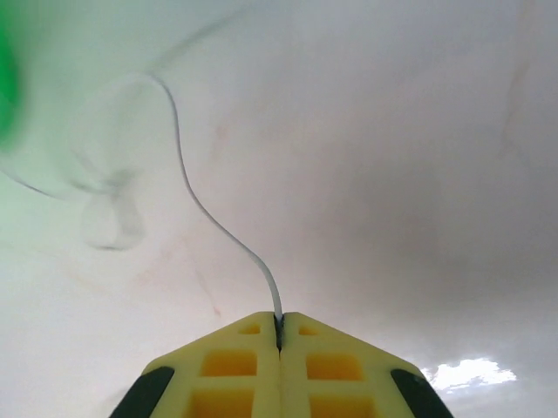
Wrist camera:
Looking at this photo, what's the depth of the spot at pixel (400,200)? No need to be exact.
12 centimetres
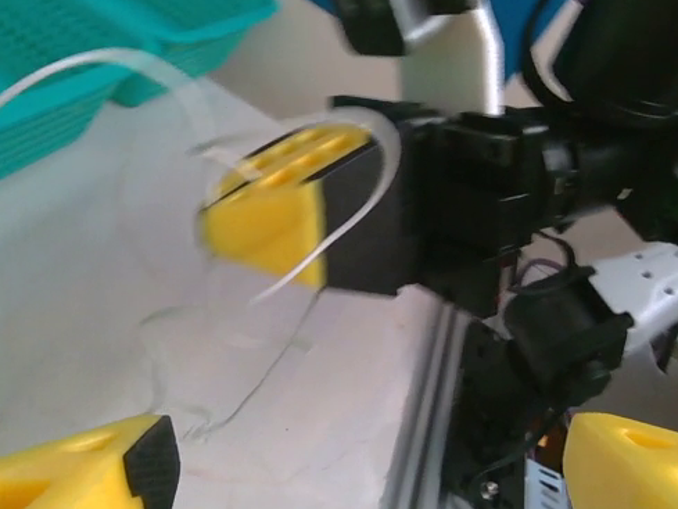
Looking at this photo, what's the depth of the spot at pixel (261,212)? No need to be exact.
17 centimetres
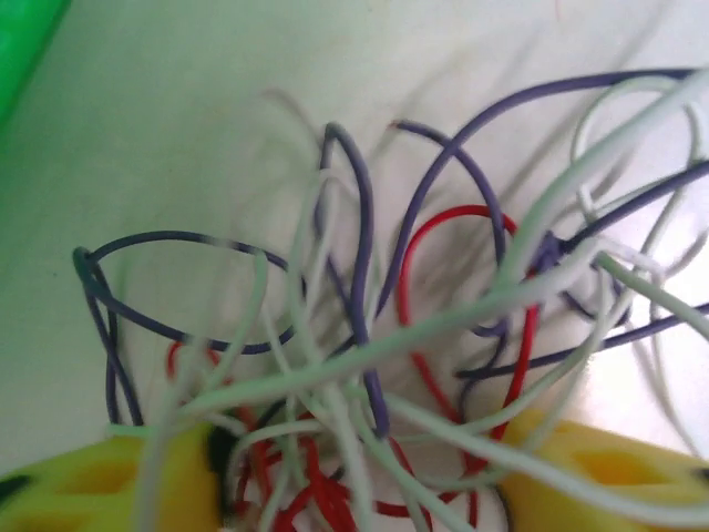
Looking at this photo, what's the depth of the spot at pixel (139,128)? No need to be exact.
9 centimetres
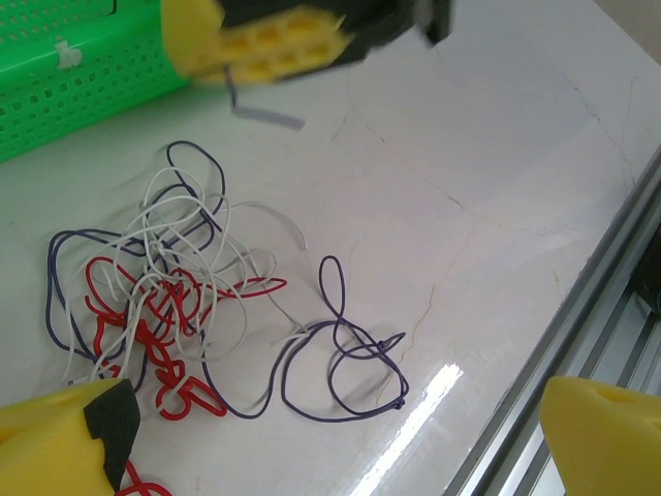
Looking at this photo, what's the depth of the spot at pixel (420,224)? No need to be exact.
31 centimetres
